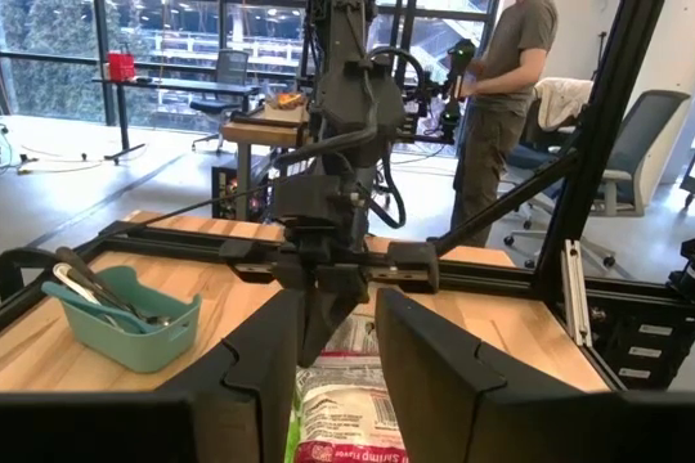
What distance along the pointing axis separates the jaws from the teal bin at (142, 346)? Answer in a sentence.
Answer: Looking down the gripper's axis, the fingertips are behind the teal bin by 26.3 centimetres.
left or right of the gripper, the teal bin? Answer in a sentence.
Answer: To reach the teal bin, the hand has to go left.
